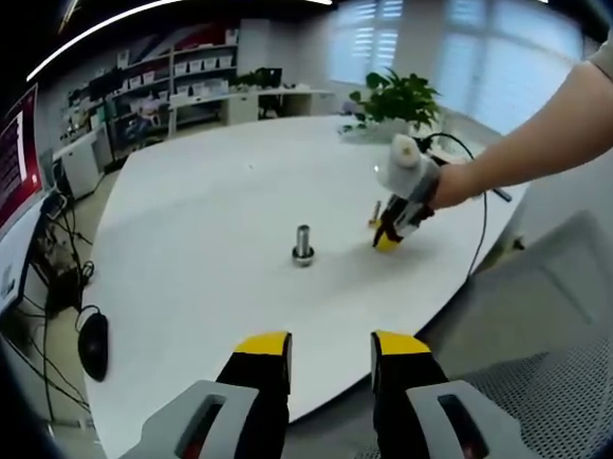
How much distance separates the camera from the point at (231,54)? 371.1 centimeters
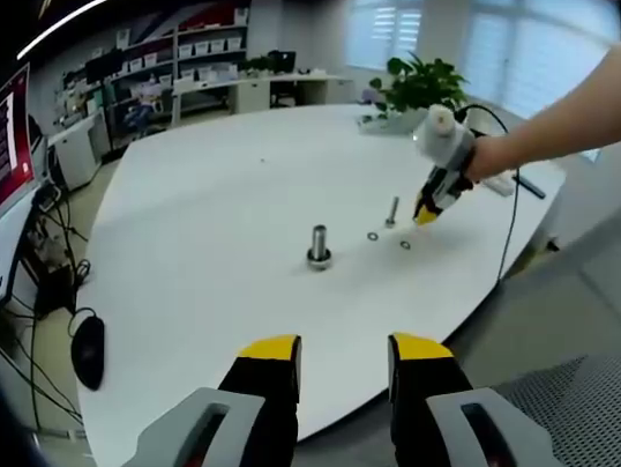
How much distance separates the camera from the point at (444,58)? 193.1 centimeters
